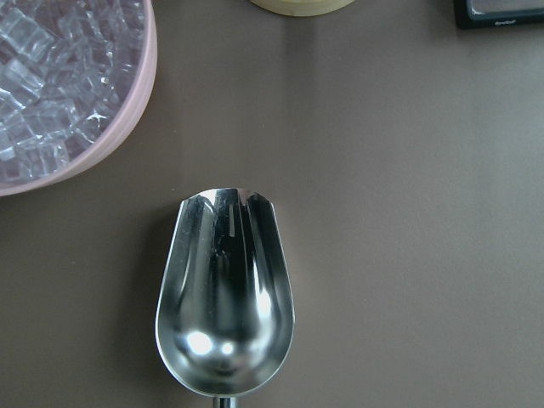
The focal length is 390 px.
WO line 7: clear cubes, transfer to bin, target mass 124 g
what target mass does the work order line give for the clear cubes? The target mass is 124 g.
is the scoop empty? Yes, nothing in it.
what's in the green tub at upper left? The tub is pink; it holds clear cubes.
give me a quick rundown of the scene A shiny metal scoop lies on a plain grey-brown surface, with its handle running off the bottom edge. A pink container of clear cubes is at the upper left. A pale yellow round item and a black-edged object are cut off along the top.
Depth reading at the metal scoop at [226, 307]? about 32.4 cm
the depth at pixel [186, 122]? about 36.1 cm
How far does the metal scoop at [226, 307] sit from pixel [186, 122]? about 16.9 cm
